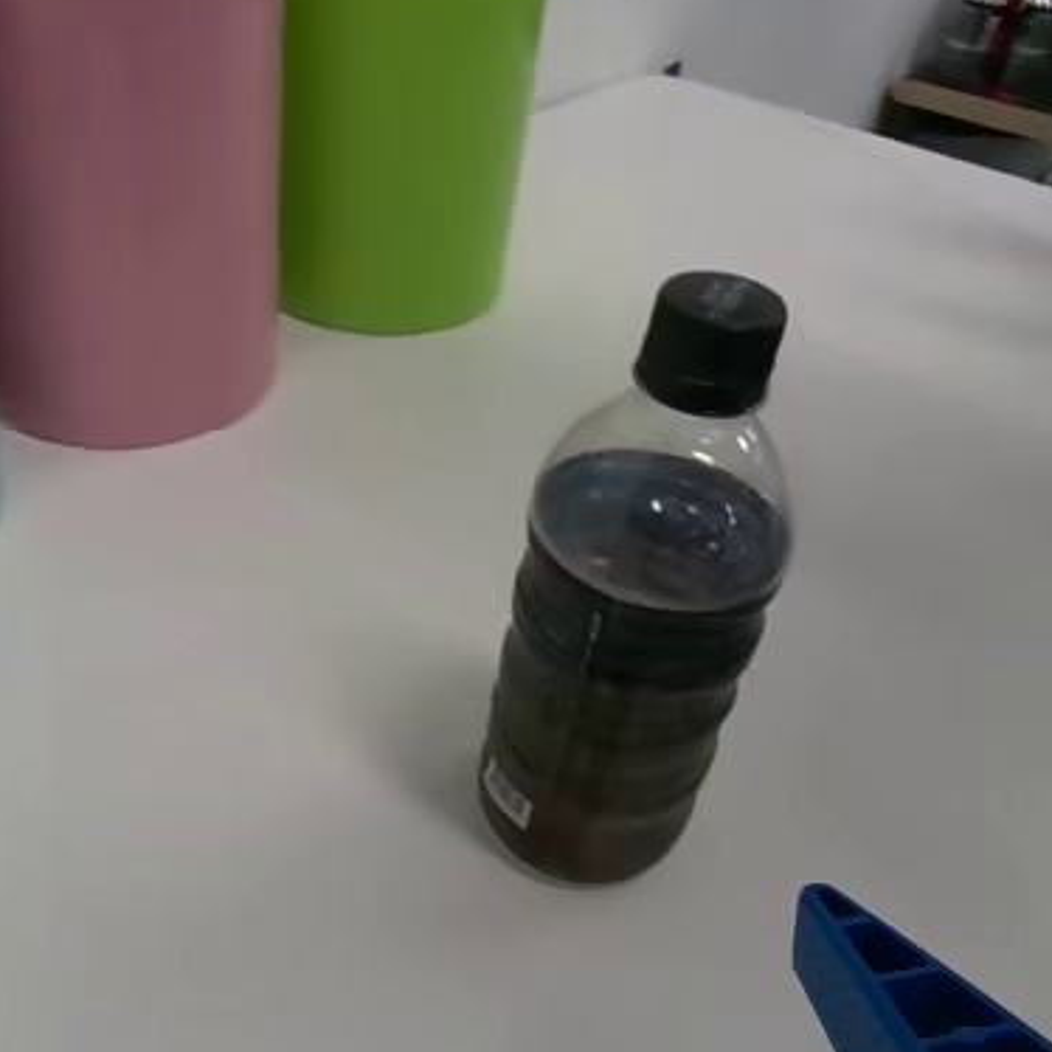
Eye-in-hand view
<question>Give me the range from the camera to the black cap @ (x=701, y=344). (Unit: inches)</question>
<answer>In camera coordinates, the black cap @ (x=701, y=344) has a depth of 10 in.</answer>
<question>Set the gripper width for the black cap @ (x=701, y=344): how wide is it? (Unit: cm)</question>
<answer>The black cap @ (x=701, y=344) measures 3 cm across.</answer>
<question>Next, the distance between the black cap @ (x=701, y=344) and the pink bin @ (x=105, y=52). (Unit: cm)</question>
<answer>The distance of the black cap @ (x=701, y=344) from the pink bin @ (x=105, y=52) is about 26 cm.</answer>
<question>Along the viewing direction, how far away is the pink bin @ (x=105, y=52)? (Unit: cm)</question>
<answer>The pink bin @ (x=105, y=52) lies at roughly 38 cm from the camera.</answer>
